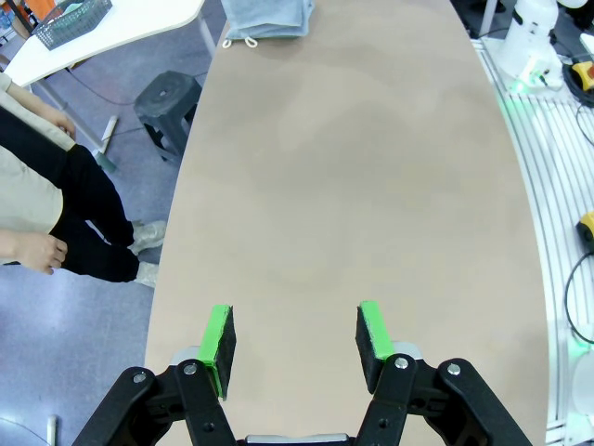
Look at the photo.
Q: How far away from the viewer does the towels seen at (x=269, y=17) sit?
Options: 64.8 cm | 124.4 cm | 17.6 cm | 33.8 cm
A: 64.8 cm
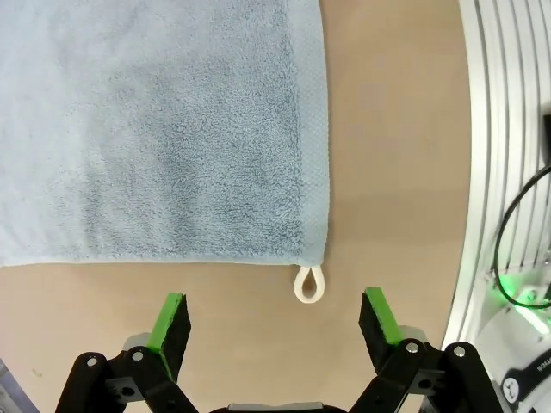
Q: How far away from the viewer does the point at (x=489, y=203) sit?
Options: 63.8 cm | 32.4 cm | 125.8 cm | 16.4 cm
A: 32.4 cm
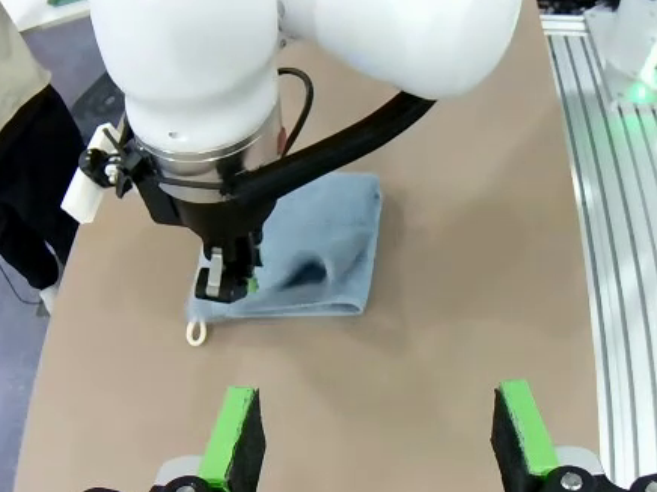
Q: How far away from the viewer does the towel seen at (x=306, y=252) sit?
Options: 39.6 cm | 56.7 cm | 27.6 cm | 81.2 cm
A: 56.7 cm
